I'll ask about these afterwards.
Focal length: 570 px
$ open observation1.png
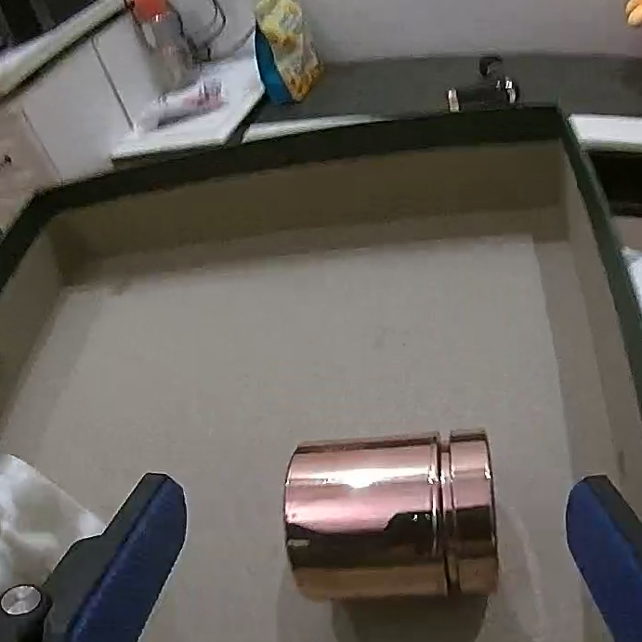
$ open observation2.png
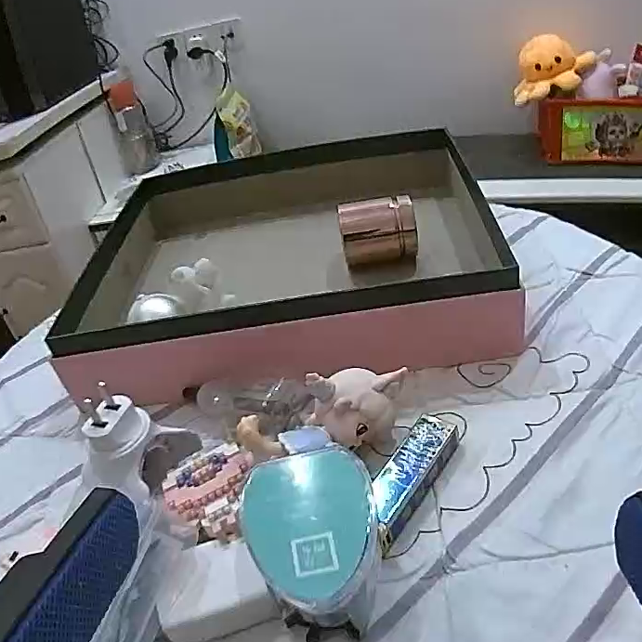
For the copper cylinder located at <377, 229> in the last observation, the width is 0.050m.
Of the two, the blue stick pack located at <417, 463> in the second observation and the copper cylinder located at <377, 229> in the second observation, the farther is the copper cylinder.
